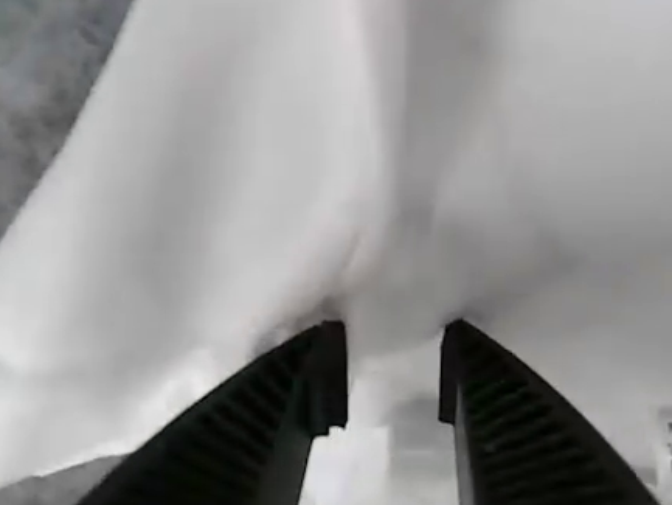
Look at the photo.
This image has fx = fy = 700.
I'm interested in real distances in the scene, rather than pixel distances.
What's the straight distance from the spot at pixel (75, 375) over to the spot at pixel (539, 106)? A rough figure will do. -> ~10 cm
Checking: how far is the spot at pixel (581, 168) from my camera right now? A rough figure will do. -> ~12 cm
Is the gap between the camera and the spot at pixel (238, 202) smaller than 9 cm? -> nope
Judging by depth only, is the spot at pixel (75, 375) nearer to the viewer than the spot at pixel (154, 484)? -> nope
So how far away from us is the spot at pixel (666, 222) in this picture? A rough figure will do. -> ~12 cm
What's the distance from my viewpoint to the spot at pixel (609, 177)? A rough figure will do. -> ~12 cm
